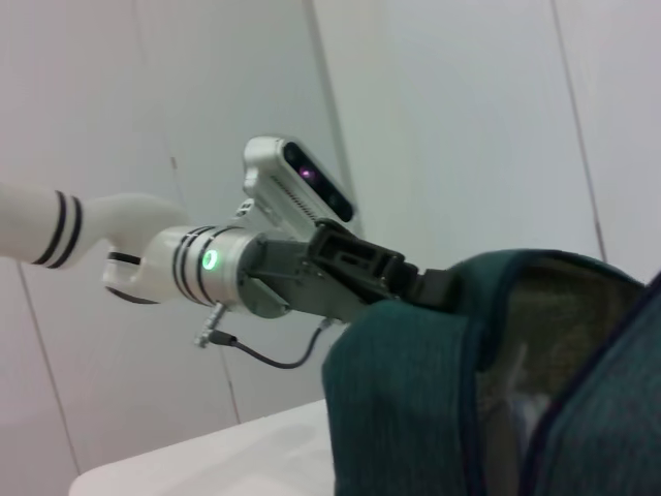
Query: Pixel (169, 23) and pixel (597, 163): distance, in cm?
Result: 95
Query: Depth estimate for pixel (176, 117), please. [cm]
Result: 124
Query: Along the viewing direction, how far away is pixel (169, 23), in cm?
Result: 122
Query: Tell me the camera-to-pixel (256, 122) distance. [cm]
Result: 125
